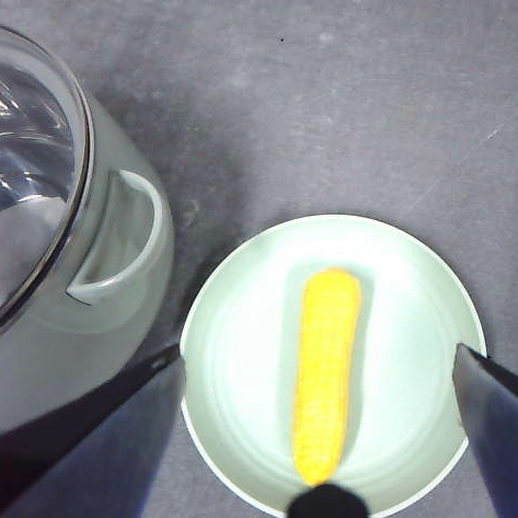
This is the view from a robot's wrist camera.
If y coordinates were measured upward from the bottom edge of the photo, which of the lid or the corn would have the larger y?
the lid
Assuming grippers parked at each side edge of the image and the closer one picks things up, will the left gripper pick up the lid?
yes
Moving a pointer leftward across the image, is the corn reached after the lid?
no
